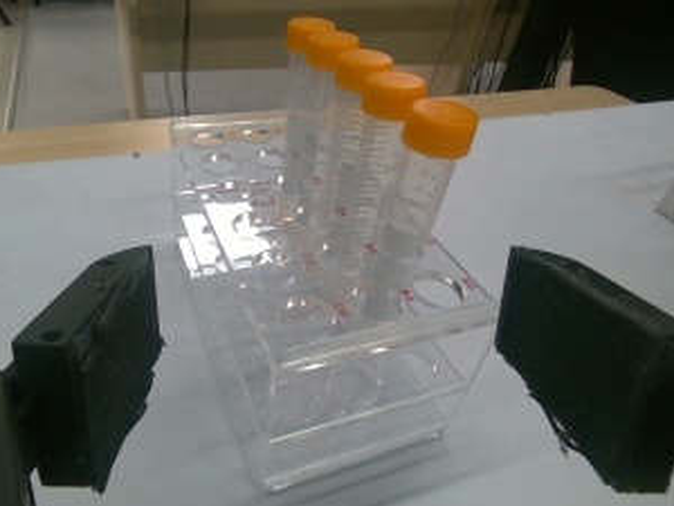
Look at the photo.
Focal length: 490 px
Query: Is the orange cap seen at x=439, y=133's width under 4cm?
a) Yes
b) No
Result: a
